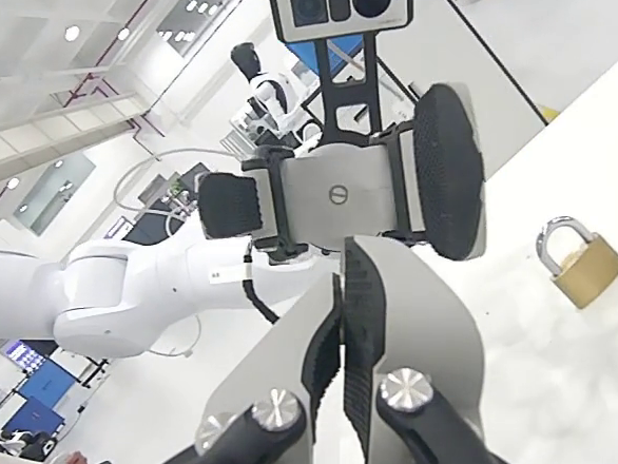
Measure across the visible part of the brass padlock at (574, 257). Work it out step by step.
Real span ≈ 4.1 cm
Endpoints: (553, 278), (599, 235)
Apparent span = √((599 − 553)² + (278 − 235)²) = 63 px
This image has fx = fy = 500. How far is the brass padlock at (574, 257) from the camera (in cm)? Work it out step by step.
Depth = focal length × real span / apparent span = 500 × 4.1 / 63 = 32.5 cm
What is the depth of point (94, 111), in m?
6.17
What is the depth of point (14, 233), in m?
5.59
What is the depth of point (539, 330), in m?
0.37
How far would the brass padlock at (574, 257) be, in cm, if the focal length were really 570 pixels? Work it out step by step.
Depth = focal length × real span / apparent span = 570 × 4.1 / 63 = 37.1 cm
